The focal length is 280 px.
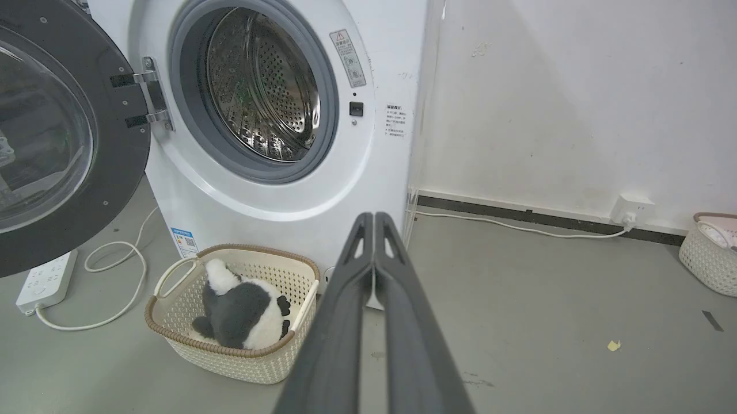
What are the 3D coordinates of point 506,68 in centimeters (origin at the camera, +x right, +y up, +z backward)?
(39.6, 38.7, -80.1)

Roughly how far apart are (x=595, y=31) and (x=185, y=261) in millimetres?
1134

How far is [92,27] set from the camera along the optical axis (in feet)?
1.40

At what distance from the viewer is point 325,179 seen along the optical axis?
0.54 metres

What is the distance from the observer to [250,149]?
658 millimetres

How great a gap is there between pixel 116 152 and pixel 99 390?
0.46m

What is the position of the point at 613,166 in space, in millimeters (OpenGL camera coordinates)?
(761, 116, -855)

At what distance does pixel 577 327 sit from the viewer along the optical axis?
664 mm

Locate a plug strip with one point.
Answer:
(46,278)

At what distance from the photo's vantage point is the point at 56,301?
684 millimetres

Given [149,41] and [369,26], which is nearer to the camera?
[369,26]

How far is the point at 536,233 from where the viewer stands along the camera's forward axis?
0.97m

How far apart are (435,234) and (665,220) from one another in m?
0.75

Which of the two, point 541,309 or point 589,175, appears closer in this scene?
point 541,309

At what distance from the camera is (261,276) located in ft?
2.23

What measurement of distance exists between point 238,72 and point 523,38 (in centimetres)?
74.8

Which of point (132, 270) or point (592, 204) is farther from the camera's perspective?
point (592, 204)

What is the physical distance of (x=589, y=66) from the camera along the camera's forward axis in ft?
2.45
